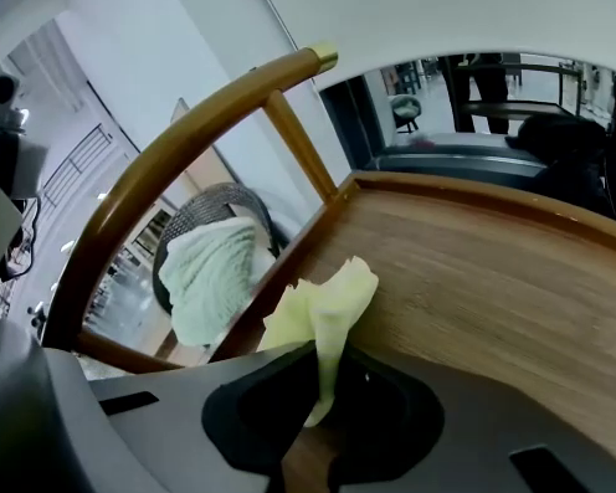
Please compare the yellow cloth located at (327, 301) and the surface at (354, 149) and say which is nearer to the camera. yellow cloth located at (327, 301)
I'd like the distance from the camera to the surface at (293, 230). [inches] 32.0
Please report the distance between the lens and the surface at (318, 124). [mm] 507
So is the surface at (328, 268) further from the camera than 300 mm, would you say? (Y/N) N.
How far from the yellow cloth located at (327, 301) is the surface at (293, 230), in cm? 71.0
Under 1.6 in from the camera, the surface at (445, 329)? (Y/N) N.
